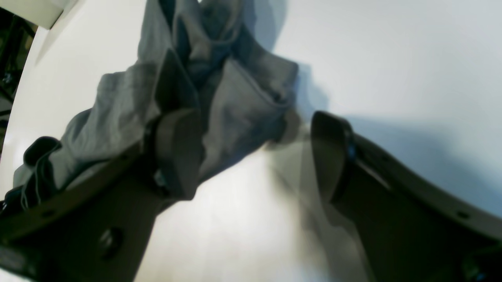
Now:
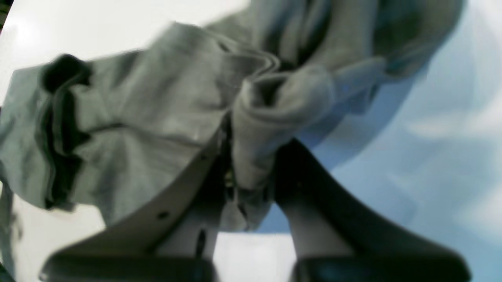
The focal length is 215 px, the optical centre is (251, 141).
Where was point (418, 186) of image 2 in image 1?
[310, 117]
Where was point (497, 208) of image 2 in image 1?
[369, 107]
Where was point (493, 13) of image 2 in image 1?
out of view
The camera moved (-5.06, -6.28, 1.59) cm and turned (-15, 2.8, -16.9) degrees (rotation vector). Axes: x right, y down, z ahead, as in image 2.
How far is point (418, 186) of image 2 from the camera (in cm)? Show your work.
Match in image 1: (310, 117)
Lens distortion: small
Without the rotation = (310, 117) rotated by (15, -2.8, 16.9) degrees = (315, 77)
Disparity in y = 77 − 186 = -109 px
Pixels from centre = 77 − 141 = -64 px
Depth = (focal length × move down − pixels from centre × move ahead) ÷ disparity = (215 × (-6.28) − (-64) × 1.59) ÷ (-109) = (-1350.2 − (-101.76)) ÷ (-109) = -1248.44 ÷ (-109) = 11.5 cm
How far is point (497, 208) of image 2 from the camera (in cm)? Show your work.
Match in image 1: (369, 107)
Lens distortion: too large to triangulate
Depth by eye ≈ 10.1 cm
